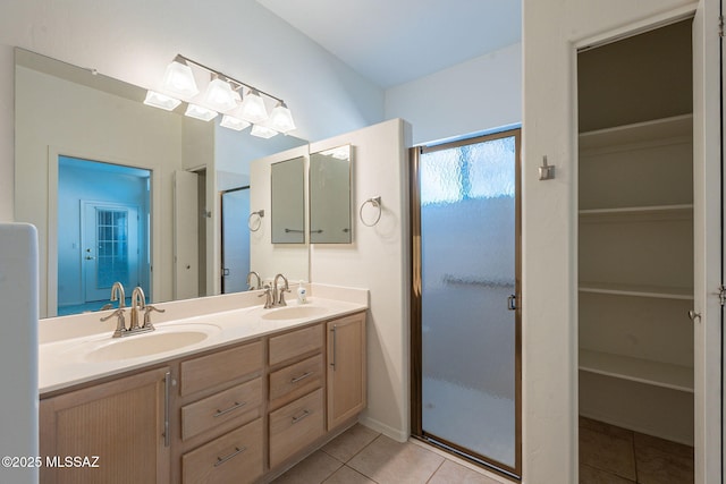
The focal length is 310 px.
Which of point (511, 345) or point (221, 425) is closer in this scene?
point (221, 425)

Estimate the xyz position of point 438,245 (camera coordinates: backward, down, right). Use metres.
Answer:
(-2.04, 0.02, 0.50)

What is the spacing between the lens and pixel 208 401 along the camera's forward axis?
1324mm

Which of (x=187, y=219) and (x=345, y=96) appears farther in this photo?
(x=345, y=96)

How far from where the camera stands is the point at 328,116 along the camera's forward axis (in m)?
2.78

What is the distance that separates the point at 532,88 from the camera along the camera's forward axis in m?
1.42

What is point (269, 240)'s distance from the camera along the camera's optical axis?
2342 mm

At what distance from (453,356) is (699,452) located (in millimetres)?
1080

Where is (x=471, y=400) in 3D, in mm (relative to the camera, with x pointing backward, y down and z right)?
(-1926, 1001, 683)

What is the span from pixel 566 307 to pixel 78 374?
188cm

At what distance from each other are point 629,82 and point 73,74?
308cm

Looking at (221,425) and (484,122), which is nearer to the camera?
(221,425)

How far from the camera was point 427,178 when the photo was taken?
208 cm

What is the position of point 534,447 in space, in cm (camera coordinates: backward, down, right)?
(-142, 95, 80)

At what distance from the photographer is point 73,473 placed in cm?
100

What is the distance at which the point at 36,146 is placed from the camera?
1349 millimetres

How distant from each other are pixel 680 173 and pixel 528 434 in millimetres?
1707

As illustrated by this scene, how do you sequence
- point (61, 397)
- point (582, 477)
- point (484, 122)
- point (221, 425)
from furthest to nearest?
1. point (484, 122)
2. point (582, 477)
3. point (221, 425)
4. point (61, 397)

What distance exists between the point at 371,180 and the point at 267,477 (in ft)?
6.16

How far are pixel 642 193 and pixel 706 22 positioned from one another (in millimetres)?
1073

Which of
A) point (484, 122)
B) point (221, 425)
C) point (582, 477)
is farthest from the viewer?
point (484, 122)

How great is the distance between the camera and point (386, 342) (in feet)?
6.96

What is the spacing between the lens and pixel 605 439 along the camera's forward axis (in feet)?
6.31
